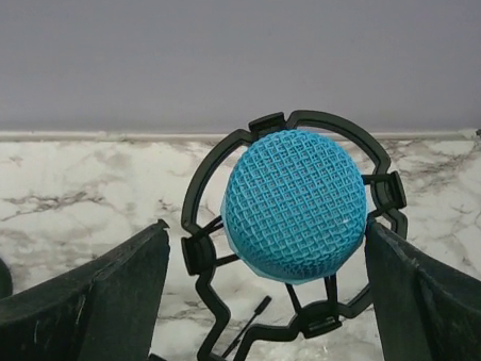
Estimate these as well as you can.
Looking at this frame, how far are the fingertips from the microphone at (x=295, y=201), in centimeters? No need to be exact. Roughly 4 cm.
